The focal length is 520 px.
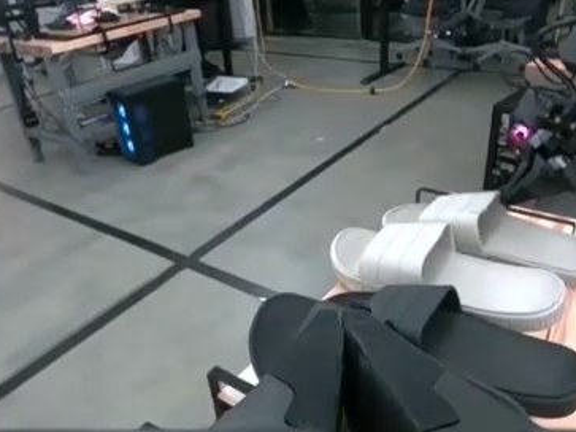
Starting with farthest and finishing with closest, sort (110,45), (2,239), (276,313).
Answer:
(110,45)
(2,239)
(276,313)

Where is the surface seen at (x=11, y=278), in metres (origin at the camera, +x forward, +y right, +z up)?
(2.470, -1.341, -0.306)

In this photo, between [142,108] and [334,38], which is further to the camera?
[334,38]

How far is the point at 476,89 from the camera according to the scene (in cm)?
446.2

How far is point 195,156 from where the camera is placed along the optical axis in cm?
363.0

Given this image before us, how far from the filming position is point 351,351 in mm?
86

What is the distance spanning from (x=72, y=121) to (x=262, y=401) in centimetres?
361.8

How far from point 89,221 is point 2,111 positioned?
8.995 ft

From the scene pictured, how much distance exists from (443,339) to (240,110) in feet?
13.381

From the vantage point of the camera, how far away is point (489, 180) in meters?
2.856

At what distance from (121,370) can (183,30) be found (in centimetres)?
280.3

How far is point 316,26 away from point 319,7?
0.200m

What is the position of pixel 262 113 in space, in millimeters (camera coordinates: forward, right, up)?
(4311, -212, 843)

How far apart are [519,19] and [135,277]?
12.347ft

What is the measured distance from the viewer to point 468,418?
0.060 meters

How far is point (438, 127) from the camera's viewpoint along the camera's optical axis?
12.289ft

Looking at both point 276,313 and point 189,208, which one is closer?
point 276,313

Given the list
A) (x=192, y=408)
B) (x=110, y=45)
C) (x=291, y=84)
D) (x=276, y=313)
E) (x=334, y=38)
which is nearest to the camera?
(x=276, y=313)

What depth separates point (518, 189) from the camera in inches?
24.05

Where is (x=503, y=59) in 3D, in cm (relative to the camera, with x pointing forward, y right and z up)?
(473.9, 197.0, 142.3)

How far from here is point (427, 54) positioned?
5.030 metres

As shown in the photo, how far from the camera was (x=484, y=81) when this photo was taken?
184.05 inches

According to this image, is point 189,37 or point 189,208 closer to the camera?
point 189,208
